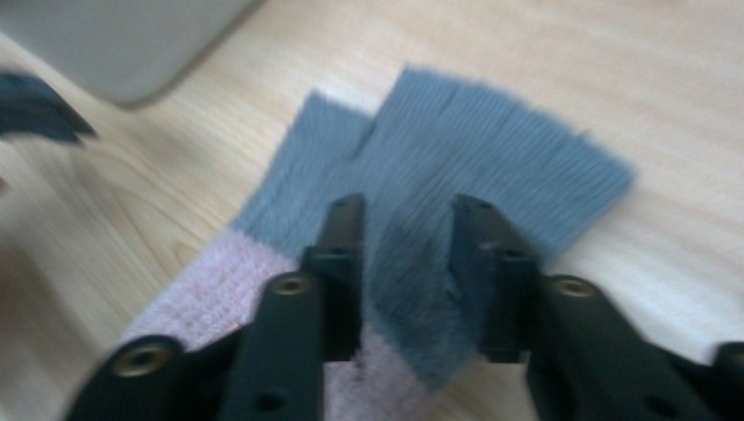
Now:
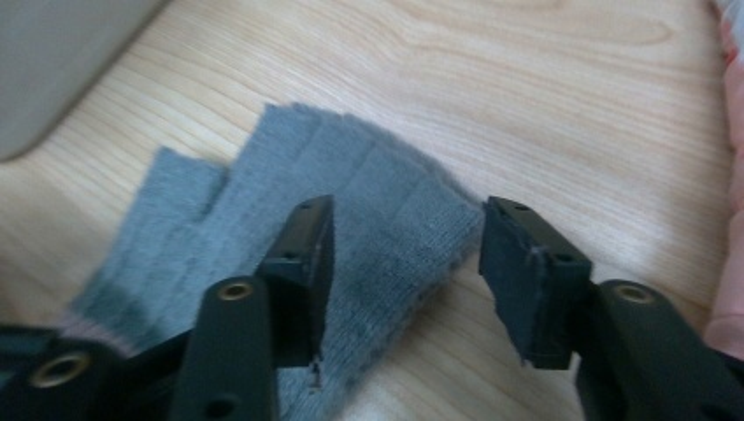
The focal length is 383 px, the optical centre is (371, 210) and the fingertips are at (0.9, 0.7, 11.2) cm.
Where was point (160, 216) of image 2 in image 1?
[313, 155]
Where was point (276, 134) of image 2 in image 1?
[415, 93]
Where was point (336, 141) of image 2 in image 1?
[476, 102]
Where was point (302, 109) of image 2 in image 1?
[435, 76]
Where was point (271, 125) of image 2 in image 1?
[408, 86]
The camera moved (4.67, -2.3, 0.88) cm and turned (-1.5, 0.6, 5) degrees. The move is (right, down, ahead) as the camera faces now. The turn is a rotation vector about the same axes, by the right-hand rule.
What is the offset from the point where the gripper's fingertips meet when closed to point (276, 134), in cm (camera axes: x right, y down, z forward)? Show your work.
Same point in image 1: (415, 93)
Lens distortion: small
Without the rotation = (415, 93) rotated by (1.5, -0.6, -5) degrees = (400, 79)
Parallax in x = 400 - 276 = 124 px
Pixels from centre = 400 - 371 = 29 px
Depth = (focal length × move right - pixels from centre × move ahead) / parallax = (383 × 4.67 - 29 × 0.88) / 124 = (1788.61 - 25.52) / 124 = 1763.09 / 124 = 14.2 cm
Right of the camera = (x - centre x) × depth / focal length = (276 - 371) × 14.2 / 383 = -3.5 cm
Down from the camera = (y - centre y) × depth / focal length = (134 - 210) × 14.2 / 383 = -2.8 cm
From the fingertips = (right, down, depth) - fingertips = (-3.5, -2.8, 14.2) - (0.9, 0.7, 11.2) = (-4.4, -3.5, 3.0) cm
If I closed now, would that point be between the fingertips? no
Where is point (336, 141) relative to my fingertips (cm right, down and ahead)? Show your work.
Same point in image 1: (476, 102)
Lens distortion: small
Without the rotation = (476, 102) rotated by (1.5, -0.6, -5) degrees = (462, 83)
Parallax in x = 462 - 336 = 126 px
Pixels from centre = 462 - 371 = 91 px
Depth = (focal length × move right - pixels from centre × move ahead) / parallax = (383 × 4.67 - 91 × 0.88) / 126 = (1788.61 - 80.08) / 126 = 1708.53 / 126 = 13.6 cm
Right of the camera = (x - centre x) × depth / focal length = (336 - 371) × 13.6 / 383 = -1.2 cm
Down from the camera = (y - centre y) × depth / focal length = (141 - 210) × 13.6 / 383 = -2.5 cm
From the fingertips = (right, down, depth) - fingertips = (-1.2, -2.5, 13.6) - (0.9, 0.7, 11.2) = (-2.1, -3.2, 2.4) cm
If I closed now, would that point be between the fingertips? no
